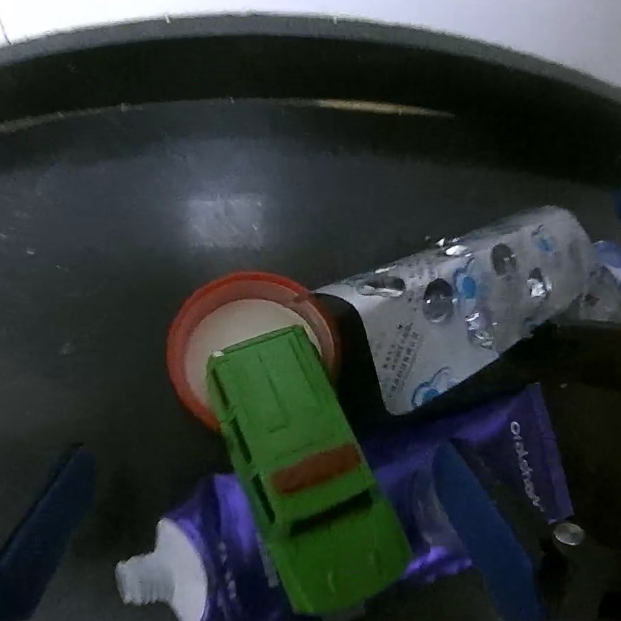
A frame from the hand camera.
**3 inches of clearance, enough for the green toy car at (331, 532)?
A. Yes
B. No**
A.

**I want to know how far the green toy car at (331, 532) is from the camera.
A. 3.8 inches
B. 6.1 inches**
A.

